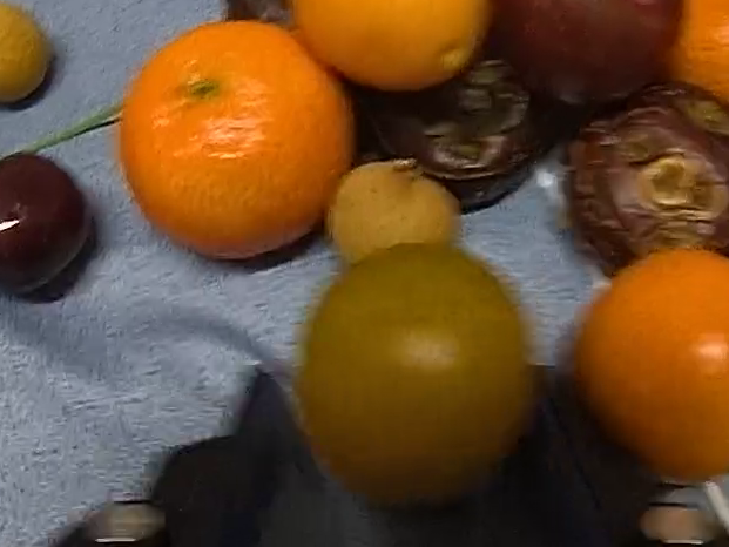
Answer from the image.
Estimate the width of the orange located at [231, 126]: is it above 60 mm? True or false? False.
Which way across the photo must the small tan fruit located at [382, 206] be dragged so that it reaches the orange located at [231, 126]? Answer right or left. left
